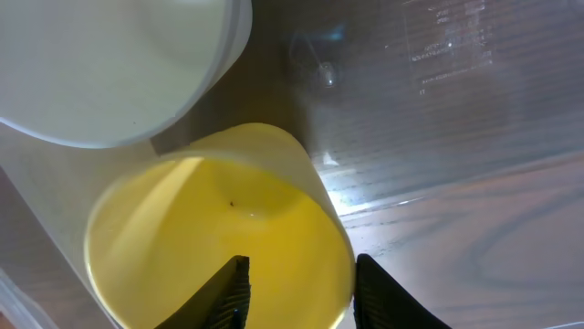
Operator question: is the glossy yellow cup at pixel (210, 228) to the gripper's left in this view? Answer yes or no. yes
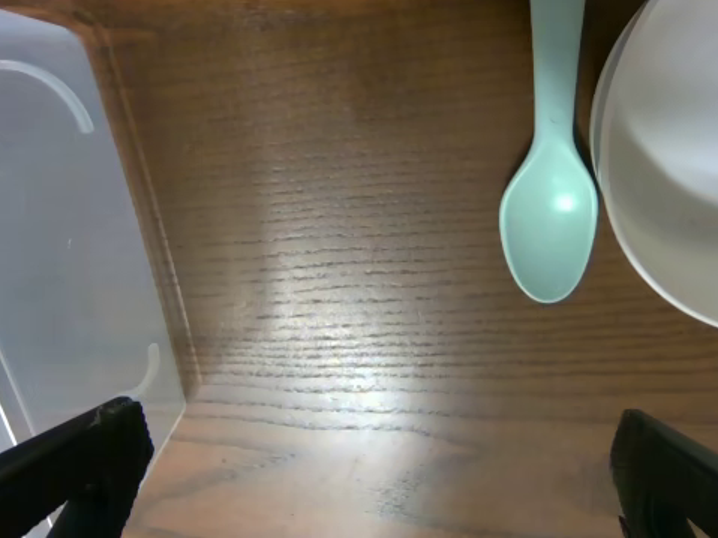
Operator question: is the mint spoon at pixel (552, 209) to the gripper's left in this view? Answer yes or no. no
